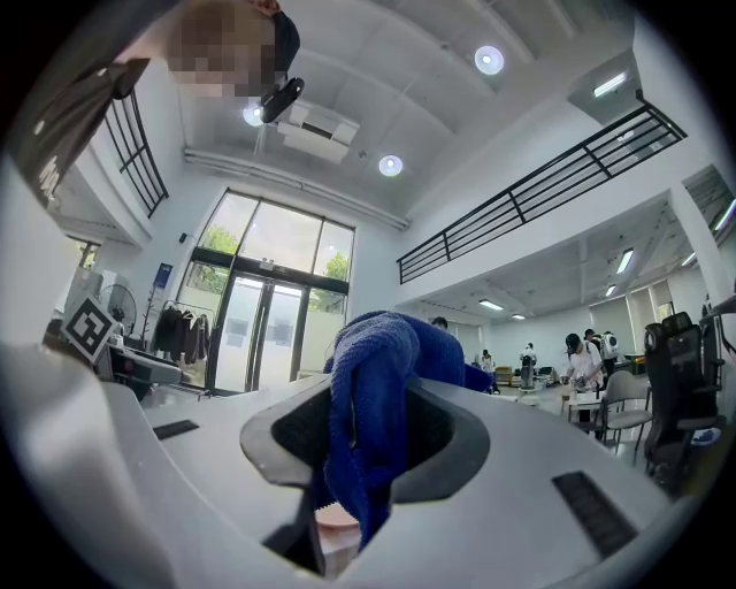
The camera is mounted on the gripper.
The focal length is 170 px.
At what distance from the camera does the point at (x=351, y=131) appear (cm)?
Depth: 284.6cm.

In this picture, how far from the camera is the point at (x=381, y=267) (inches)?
That's 177.8in.

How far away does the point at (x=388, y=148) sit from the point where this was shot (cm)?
The point at (x=388, y=148) sits about 370.2cm away.

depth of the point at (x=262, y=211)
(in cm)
Maybe 368.2cm.

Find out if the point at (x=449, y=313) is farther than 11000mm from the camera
nope

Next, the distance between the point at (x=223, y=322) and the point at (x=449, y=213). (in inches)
Roughly 203.9in.

